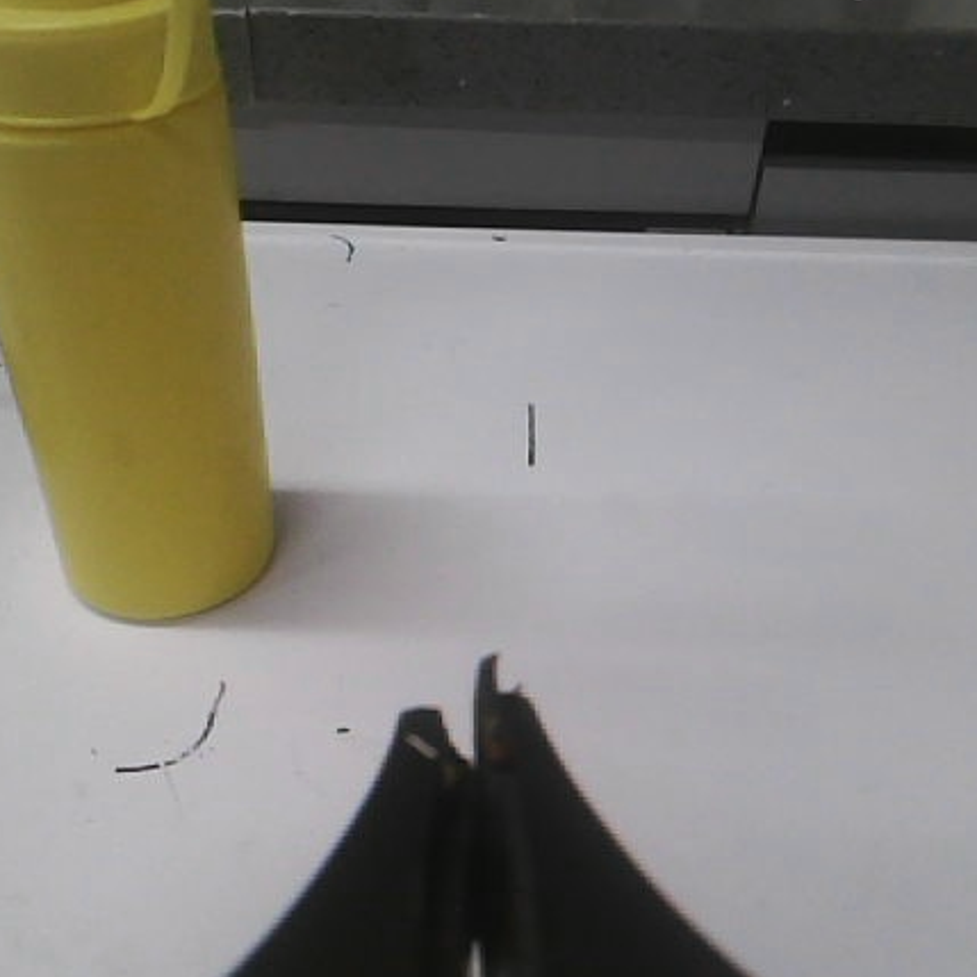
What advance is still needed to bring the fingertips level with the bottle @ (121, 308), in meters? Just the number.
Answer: 0.157
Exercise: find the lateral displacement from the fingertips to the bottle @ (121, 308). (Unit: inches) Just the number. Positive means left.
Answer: +3.1
